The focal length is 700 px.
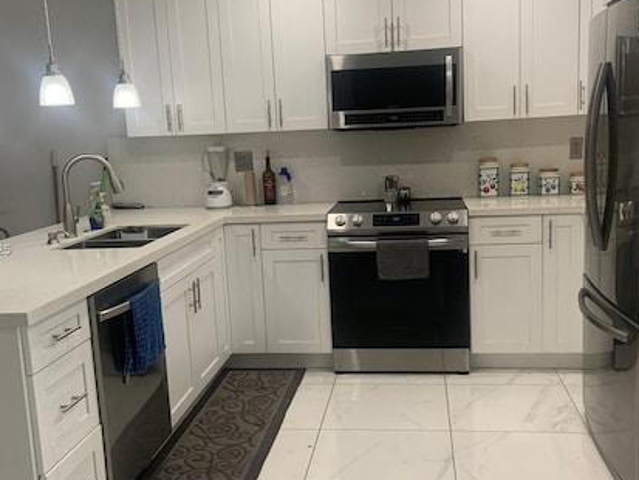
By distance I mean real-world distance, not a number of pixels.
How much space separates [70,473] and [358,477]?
1.14 m

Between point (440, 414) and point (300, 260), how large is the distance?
1.15 m

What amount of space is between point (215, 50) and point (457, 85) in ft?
4.65

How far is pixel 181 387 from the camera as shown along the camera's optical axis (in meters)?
3.22

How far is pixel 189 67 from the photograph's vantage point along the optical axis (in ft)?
13.6

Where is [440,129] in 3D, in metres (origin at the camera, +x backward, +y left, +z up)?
(-4.29, -0.74, 0.68)

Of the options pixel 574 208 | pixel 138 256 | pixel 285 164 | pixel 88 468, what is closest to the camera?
pixel 88 468

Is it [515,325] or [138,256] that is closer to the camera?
[138,256]

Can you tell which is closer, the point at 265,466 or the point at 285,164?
the point at 265,466

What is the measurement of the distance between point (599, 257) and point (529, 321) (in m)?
1.18

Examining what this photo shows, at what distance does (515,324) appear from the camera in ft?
12.6

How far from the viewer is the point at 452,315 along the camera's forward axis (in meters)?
3.83

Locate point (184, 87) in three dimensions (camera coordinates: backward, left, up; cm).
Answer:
(-418, 81, 91)

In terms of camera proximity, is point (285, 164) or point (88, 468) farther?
point (285, 164)

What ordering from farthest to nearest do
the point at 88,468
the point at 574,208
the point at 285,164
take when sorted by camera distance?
the point at 285,164 → the point at 574,208 → the point at 88,468

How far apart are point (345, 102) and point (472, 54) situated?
760 mm

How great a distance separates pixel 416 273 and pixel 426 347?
17.6 inches

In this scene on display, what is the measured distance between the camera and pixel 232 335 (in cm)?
408

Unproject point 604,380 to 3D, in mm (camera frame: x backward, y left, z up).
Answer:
(-2755, -1120, -551)

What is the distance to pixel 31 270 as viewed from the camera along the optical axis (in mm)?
2546

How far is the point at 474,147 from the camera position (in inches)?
169

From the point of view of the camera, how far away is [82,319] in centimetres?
230

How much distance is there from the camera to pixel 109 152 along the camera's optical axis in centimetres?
453
